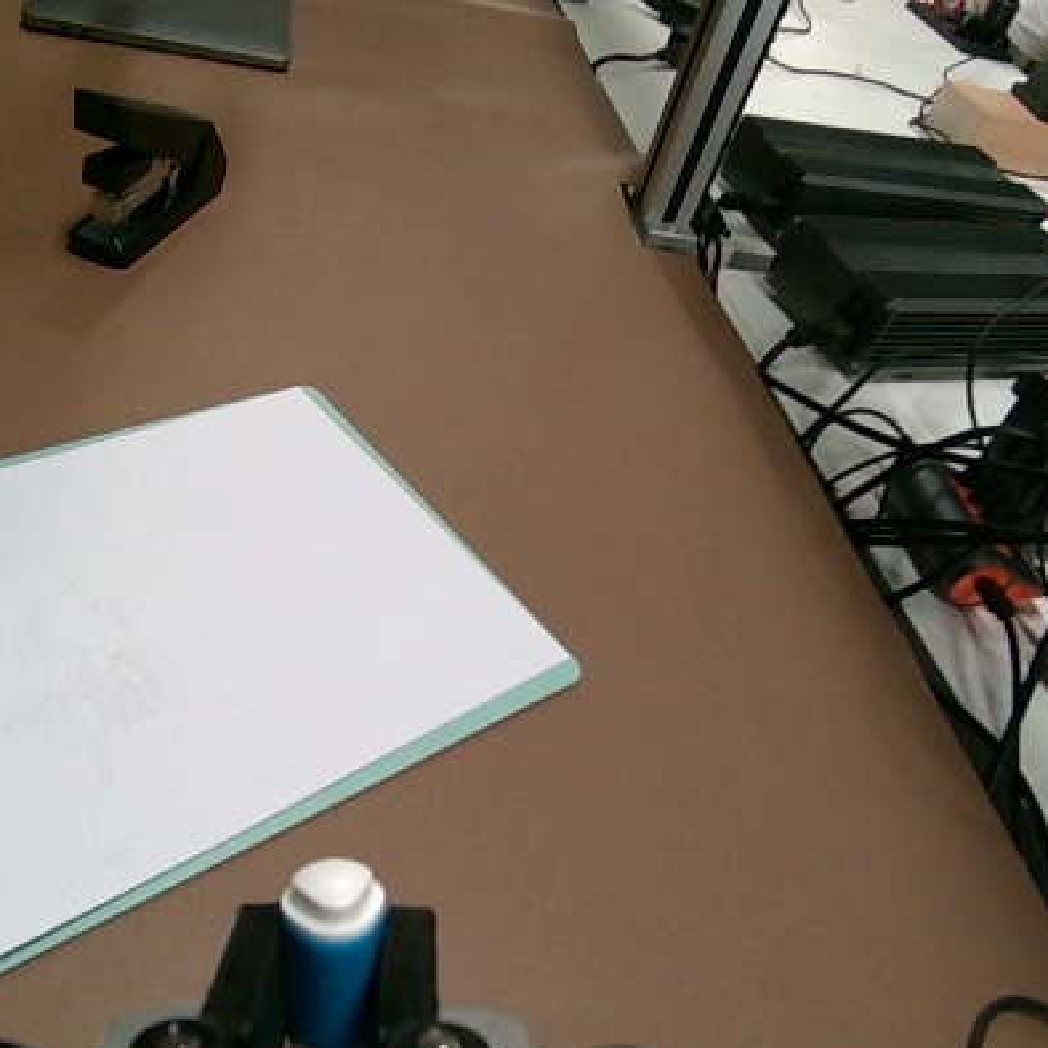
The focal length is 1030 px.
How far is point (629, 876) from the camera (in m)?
0.376
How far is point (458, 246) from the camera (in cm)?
69.2
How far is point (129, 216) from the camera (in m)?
0.602
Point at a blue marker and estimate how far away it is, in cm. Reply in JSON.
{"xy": [333, 903], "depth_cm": 13.9}
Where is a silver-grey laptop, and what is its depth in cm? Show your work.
Location: (222, 9)
Edges: (22, 13), (288, 13)
Span in pixels = 288 - 22 = 266 px
Actual span ≈ 23.1 cm
Depth = focal length × actual span / span in pixels = 1030 × 23.1 / 266 = 89.4 cm
